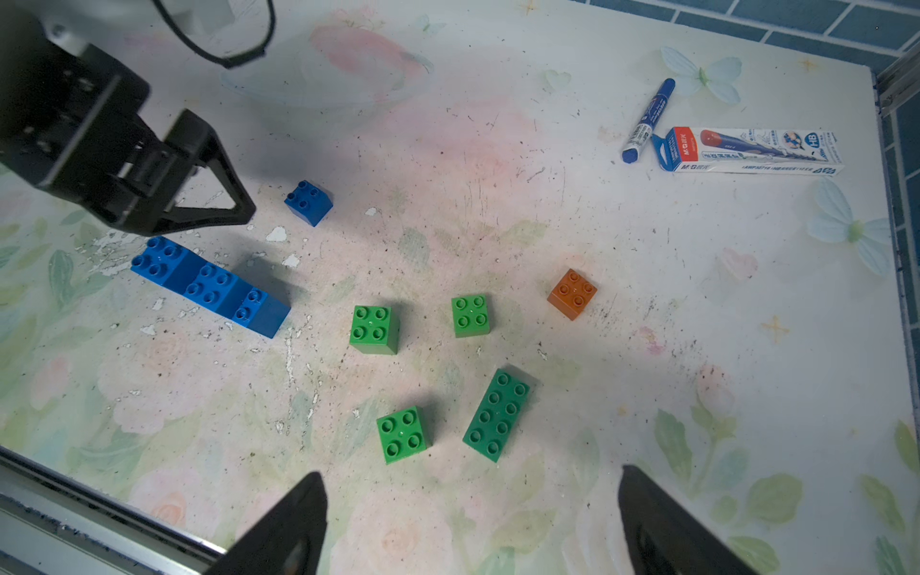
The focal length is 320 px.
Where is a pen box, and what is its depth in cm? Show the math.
Position in the image: (739, 150)
Edges: (654, 148), (838, 153)
Size in pixels = √((838 - 654)² + (153 - 148)²) = 184 px
Real size ≈ 20.5 cm
Depth = focal length × real size / size in pixels = 320 × 20.5 / 184 = 35.7 cm
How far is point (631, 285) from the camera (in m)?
0.32
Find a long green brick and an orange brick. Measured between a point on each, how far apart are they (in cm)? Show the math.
Long green brick: at (490, 428), depth ≈ 26.2 cm
Orange brick: at (573, 292), depth ≈ 29.8 cm
Offset in the image plane ≈ 13.0 cm
Depth offset = 29.8 - 26.2 = 3.6 cm
Total distance = √(offset in the image plane² + depth offset²) = √(13.0² + 3.6²) = 13.5 cm
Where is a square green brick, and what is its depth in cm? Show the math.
Position in the image: (400, 430)
Edges: (381, 442), (423, 427)
Size in pixels = √((423 - 381)² + (442 - 427)²) = 45 px
Real size ≈ 3.3 cm
Depth = focal length × real size / size in pixels = 320 × 3.3 / 45 = 23.5 cm
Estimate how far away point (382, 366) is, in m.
0.30
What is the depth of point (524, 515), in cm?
26.0
